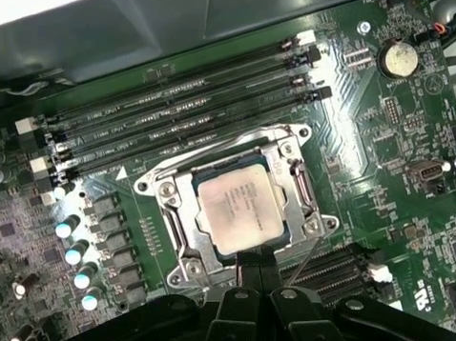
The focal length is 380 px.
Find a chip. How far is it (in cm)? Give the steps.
Location: (238, 200)
Endpoints: (200, 222), (275, 198)
Apparent span = √((275 − 200)² + (222 − 198)²) = 79 px
Actual span ≈ 4.3 cm
Depth = focal length × actual span / apparent span = 380 × 4.3 / 79 = 20.7 cm
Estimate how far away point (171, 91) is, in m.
0.205
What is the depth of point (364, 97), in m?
0.219
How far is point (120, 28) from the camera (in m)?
0.128
